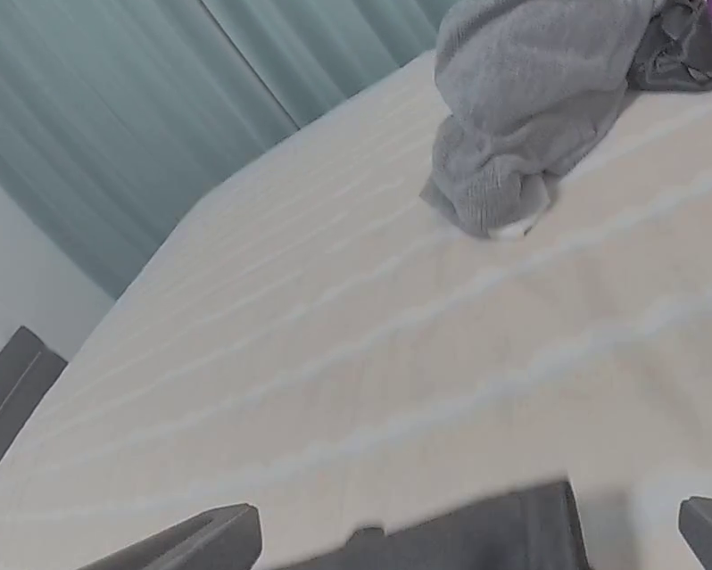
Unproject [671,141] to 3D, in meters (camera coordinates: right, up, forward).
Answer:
(0.194, 0.092, 0.239)

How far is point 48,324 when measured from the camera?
2.233 meters

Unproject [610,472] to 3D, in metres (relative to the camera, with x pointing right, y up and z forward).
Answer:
(0.086, -0.066, 0.138)

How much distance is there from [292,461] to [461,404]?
0.360ft

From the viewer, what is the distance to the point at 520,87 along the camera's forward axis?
27.6 centimetres

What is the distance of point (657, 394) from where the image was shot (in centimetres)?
14.4

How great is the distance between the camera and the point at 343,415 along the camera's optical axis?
0.259 meters

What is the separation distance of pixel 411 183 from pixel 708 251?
0.306 meters

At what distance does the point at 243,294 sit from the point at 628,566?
0.464 meters

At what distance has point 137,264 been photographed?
2.283m

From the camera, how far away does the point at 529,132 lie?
0.907ft

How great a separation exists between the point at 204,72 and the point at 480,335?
1672 mm

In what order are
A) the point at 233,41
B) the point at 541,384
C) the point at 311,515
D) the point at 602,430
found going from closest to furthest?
the point at 602,430
the point at 541,384
the point at 311,515
the point at 233,41

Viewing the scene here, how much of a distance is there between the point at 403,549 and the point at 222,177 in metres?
1.851

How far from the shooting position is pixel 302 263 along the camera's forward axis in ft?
1.556

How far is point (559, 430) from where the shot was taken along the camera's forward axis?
16.3cm

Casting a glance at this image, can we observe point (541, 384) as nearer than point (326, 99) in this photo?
Yes

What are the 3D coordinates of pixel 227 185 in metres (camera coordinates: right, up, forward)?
(-0.394, 0.296, 1.406)

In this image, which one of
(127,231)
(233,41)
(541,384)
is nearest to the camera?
(541,384)

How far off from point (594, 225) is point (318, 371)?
0.195m

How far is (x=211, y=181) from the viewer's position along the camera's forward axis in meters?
1.864

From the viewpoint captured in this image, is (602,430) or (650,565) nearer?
(650,565)

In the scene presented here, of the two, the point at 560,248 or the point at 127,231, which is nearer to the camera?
the point at 560,248
